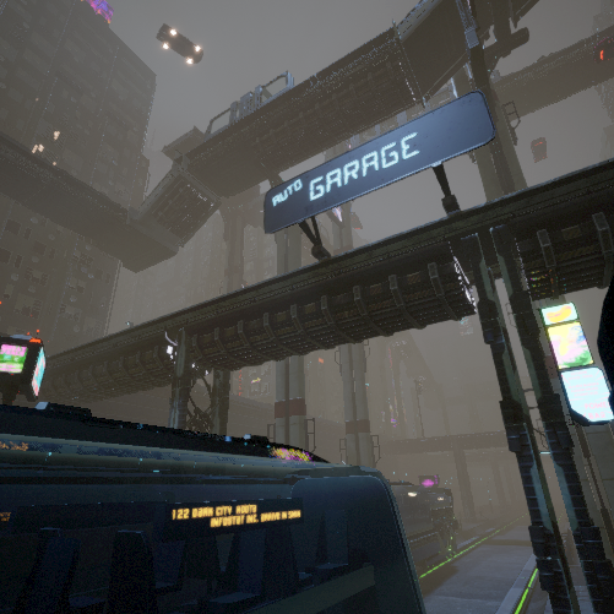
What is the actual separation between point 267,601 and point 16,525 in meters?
3.49

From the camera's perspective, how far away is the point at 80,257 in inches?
1564

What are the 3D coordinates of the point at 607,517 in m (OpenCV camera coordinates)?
(12.30, 8.63, 16.02)

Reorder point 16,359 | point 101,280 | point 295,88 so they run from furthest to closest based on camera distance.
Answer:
point 101,280, point 295,88, point 16,359

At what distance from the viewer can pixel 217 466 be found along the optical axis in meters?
18.0

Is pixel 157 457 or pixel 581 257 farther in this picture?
pixel 581 257

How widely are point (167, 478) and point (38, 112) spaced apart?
139 ft

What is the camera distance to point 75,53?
47589 millimetres

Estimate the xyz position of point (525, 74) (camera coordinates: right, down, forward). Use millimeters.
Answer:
(21804, -23263, 39545)

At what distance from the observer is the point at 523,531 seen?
54888 millimetres

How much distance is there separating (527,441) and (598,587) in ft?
10.2

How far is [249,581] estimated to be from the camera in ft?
13.1

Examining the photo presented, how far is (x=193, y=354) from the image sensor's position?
58.6 ft

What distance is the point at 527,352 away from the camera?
35.3 ft

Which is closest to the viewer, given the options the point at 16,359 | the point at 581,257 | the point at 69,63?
the point at 581,257

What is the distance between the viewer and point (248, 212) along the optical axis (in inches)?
2181

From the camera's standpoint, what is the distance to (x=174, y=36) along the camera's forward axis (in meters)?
38.7

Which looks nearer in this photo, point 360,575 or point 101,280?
point 360,575

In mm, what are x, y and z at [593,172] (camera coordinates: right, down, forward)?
(7623, -3581, 10496)

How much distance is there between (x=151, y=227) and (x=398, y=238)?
28469 mm

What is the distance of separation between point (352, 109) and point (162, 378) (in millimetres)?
21102

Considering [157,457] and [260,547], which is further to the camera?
[157,457]

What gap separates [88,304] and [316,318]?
114 ft
